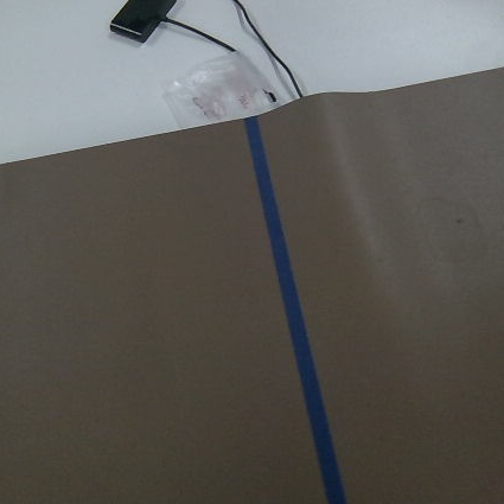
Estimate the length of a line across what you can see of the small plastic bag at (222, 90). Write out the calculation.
True size ≈ 9.8 cm
Opposite edges: (172, 110), (262, 76)
Apparent size = sqrt((262 - 172)^2 + (110 - 76)^2) = 96 px
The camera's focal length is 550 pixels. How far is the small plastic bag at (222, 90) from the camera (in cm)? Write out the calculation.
Distance = focal length * true size / apparent size = 550 * 9.8 / 96 = 56.1 cm
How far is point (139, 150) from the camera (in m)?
0.420
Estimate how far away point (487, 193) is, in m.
0.370
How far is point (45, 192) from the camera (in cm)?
41.3
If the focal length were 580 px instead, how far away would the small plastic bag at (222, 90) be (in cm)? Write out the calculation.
Distance = focal length * true size / apparent size = 580 * 9.8 / 96 = 59.2 cm
